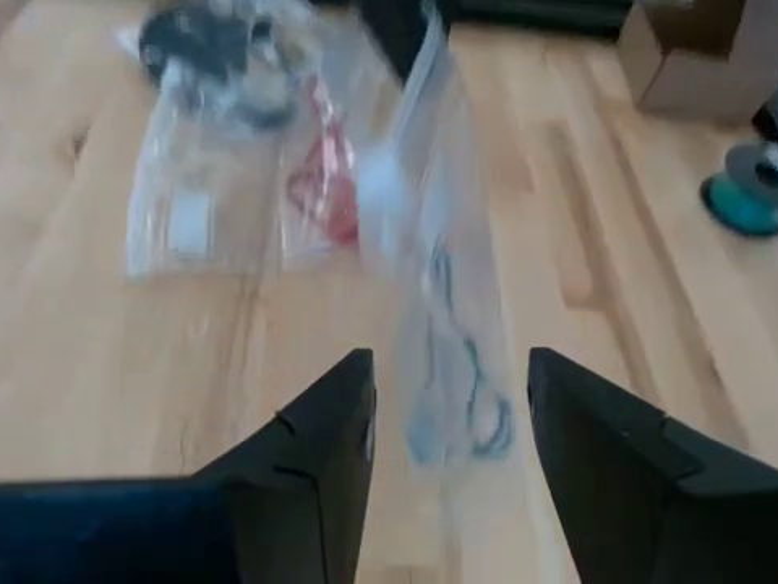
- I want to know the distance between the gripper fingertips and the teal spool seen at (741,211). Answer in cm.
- 36.2 cm
